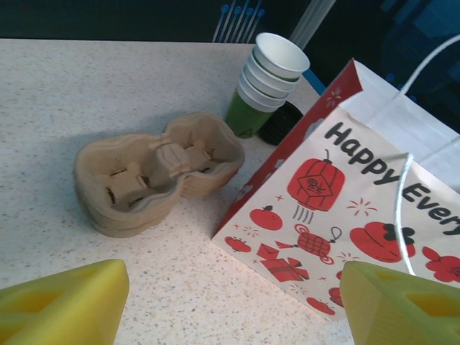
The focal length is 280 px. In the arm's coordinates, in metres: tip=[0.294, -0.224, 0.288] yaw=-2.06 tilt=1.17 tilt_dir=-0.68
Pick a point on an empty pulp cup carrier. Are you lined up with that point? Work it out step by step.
Empty pulp cup carrier: pixel (159, 173)
Spot straight below the gripper: below the picture
Error right in the picture ≈ -0.016 m
Error up in the picture ≈ 0.174 m
Picture right, in the arm's axes = (cos(yaw), sin(yaw)) = (cos(-2.06), sin(-2.06)) = (-0.470, -0.883)
Picture up, in the arm's axes = (-sin(yaw), cos(yaw)) = (0.883, -0.470)
Move = error right × picture right + error up × picture up = -0.016 × (-0.470, -0.883) + 0.174 × (0.883, -0.470) = (0.161, -0.068) m
New position = tip + move = (0.294, -0.224) + (0.161, -0.068) = (0.455, -0.292) m
Length of the move = √(0.161² + (-0.068)²) = 0.175 m
Lined up (within 0.02 m)? 0.175 ≥ 0.02, so no
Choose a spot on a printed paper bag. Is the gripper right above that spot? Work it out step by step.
Printed paper bag: pixel (323, 187)
Spot straight below the gripper: below the picture
Error right in the picture ≈ 0.119 m
Error up in the picture ≈ 0.114 m
Picture right, in the arm's axes = (cos(yaw), sin(yaw)) = (cos(-2.06), sin(-2.06)) = (-0.470, -0.883)
Picture up, in the arm's axes = (-sin(yaw), cos(yaw)) = (0.883, -0.470)
Move = error right × picture right + error up × picture up = 0.119 × (-0.470, -0.883) + 0.114 × (0.883, -0.470) = (0.045, -0.159) m
New position = tip + move = (0.294, -0.224) + (0.045, -0.159) = (0.339, -0.383) m
Length of the move = √(0.045² + (-0.159)²) = 0.165 m
Lined up (within 0.02 m)? 0.165 ≥ 0.02, so no
